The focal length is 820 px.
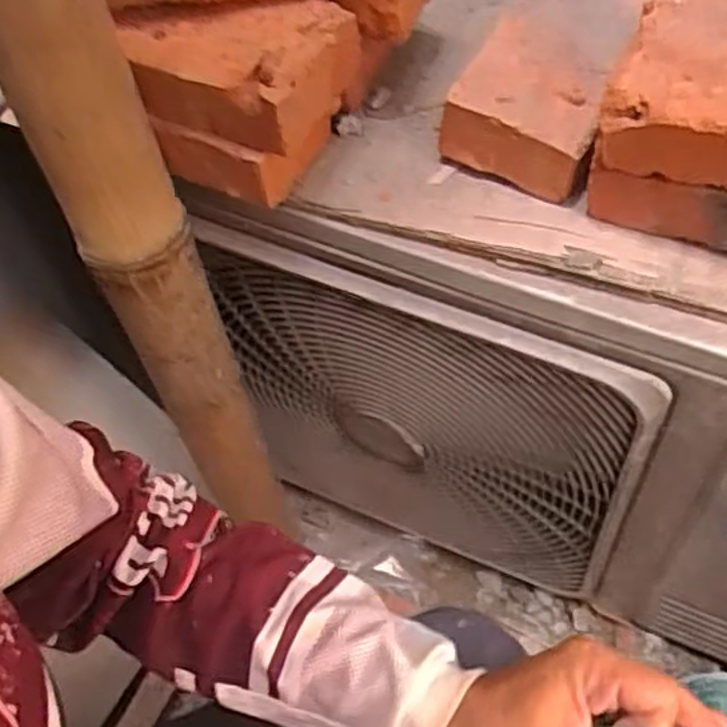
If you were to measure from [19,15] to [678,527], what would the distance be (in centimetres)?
57.7

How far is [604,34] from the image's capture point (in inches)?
21.08

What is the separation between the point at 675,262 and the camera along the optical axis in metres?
0.495

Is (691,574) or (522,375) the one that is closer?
(522,375)

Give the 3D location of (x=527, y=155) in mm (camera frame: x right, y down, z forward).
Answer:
(106, -134, 514)

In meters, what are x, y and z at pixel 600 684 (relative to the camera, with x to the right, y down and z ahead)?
(0.110, 0.148, 0.373)

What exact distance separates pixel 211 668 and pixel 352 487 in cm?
49.3

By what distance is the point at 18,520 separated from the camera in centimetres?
35.7

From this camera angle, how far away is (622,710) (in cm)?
38.4

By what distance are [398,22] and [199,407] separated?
346 mm

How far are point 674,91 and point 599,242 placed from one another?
0.105m

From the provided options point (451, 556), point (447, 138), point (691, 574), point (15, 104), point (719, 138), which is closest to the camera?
point (719, 138)

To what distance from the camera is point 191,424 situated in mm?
707

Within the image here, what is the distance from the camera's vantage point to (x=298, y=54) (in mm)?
484

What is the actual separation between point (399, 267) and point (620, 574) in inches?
16.22

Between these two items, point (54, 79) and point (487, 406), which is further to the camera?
point (487, 406)

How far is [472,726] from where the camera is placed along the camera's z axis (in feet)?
1.267

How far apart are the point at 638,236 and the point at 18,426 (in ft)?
1.216

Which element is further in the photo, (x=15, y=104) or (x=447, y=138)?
(x=447, y=138)

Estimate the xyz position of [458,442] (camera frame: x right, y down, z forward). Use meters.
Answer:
(0.083, 0.068, 0.709)

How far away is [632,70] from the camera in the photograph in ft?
1.483

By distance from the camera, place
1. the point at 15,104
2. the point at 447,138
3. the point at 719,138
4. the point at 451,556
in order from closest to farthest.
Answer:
the point at 719,138 → the point at 15,104 → the point at 447,138 → the point at 451,556

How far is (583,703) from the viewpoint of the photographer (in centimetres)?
37.5
